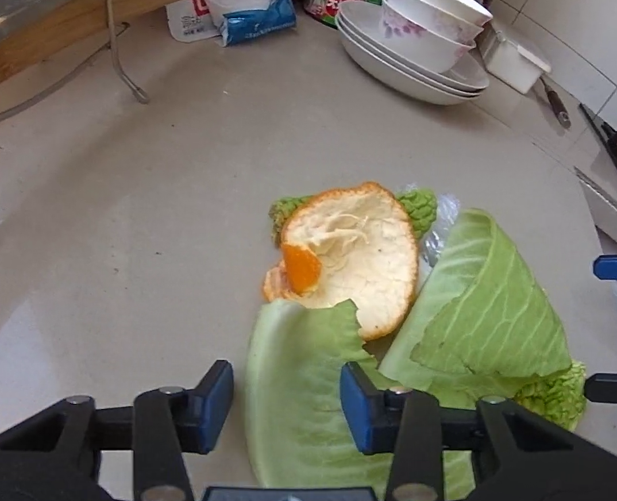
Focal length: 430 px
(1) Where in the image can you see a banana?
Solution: I don't see the banana anywhere in the frame.
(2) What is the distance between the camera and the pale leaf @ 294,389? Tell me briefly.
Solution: Maybe 5.7 inches.
